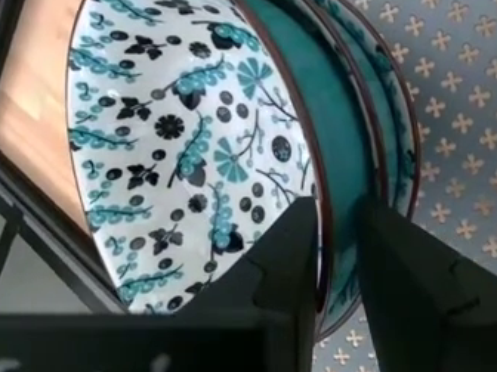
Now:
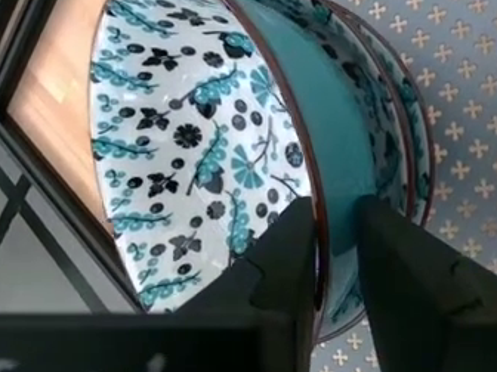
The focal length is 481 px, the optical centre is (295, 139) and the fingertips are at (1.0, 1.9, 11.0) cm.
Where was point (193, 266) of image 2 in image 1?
[174, 260]
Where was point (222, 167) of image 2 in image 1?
[205, 159]
